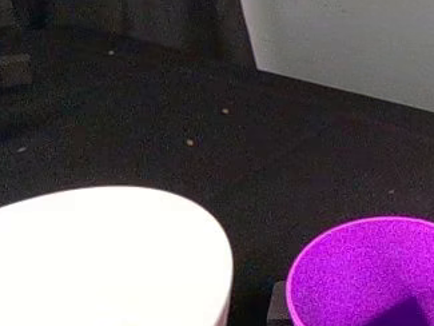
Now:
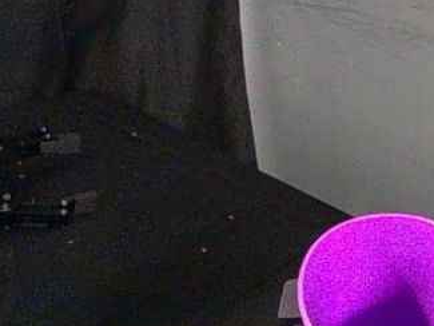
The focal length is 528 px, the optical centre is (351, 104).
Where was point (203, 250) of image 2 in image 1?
[189, 142]
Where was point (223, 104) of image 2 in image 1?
[218, 32]
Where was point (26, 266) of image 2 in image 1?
out of view
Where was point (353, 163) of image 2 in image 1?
[372, 83]
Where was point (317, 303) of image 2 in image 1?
on the gripper
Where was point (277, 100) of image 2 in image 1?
[279, 27]
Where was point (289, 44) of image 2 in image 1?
out of view
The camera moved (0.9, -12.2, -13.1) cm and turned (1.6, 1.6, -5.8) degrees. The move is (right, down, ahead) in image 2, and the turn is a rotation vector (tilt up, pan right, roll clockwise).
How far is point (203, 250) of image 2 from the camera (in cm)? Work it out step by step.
In image 1: (189, 142)
Lens distortion: small
Without the rotation = (189, 142) rotated by (-1.6, -1.6, 5.8) degrees = (169, 140)
Shift in y = 140 − 250 = -110 px
Pixels from centre = 140 − 104 = 36 px
Depth = (focal length × move down − pixels from centre × move ahead) / shift = (528 × (-12.2) − 36 × (-13.1)) / (-110) = (-6441.6 − (-471.6)) / (-110) = -5970 / (-110) = 54.3 cm
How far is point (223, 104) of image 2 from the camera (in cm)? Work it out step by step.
In image 1: (218, 32)
Lens distortion: small
Without the rotation = (218, 32) rotated by (-1.6, -1.6, 5.8) degrees = (210, 33)
Shift in y = 33 − 104 = -71 px
Pixels from centre = 33 − 104 = -71 px
Depth = (focal length × move down − pixels from centre × move ahead) / shift = (528 × (-12.2) − (-71) × (-13.1)) / (-71) = (-6441.6 − 930.1) / (-71) = -7371.7 / (-71) = 103.8 cm
